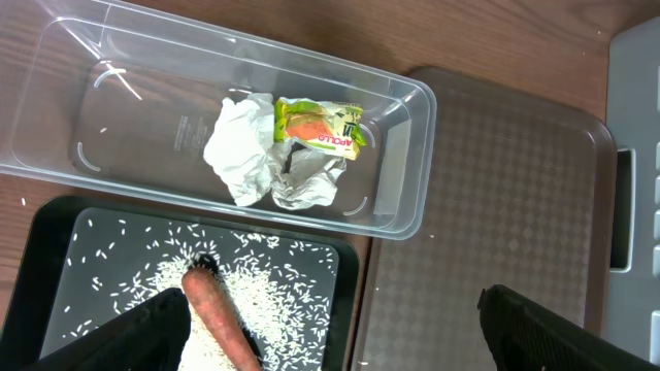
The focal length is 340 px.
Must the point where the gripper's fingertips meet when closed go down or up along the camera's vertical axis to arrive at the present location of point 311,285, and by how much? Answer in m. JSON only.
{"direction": "down", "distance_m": 0.067}

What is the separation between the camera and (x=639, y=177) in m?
0.391

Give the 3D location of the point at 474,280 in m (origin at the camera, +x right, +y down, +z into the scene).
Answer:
(0.161, 0.107, 0.377)

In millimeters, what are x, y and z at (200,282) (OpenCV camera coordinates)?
(-116, 85, 292)

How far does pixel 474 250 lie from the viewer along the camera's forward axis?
1.248ft

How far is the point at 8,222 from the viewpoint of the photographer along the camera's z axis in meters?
0.292

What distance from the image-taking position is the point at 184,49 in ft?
0.923

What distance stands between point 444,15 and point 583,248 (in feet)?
1.093

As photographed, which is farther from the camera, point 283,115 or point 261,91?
point 261,91

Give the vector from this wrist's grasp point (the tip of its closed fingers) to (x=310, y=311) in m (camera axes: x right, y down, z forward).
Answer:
(-0.021, 0.092, 0.241)

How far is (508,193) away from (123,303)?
1.386ft

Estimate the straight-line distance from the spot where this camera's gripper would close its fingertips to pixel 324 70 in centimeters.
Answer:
22.4

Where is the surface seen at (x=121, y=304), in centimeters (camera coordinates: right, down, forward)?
(-19.2, 10.7, 30.1)

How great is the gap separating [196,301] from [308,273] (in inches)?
4.21

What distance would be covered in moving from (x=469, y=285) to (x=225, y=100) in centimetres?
32.7

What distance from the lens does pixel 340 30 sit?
374mm

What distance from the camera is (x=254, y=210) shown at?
0.268 metres

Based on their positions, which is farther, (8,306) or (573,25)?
(573,25)

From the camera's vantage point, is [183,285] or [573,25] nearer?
[183,285]

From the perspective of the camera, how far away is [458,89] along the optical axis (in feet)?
1.284

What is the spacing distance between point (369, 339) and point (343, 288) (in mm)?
61

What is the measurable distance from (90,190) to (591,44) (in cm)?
62.0

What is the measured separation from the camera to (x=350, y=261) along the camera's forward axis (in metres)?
0.344

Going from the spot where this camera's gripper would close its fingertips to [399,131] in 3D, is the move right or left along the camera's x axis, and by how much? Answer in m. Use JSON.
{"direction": "right", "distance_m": 0.066}

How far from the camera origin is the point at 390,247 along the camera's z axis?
1.180 ft
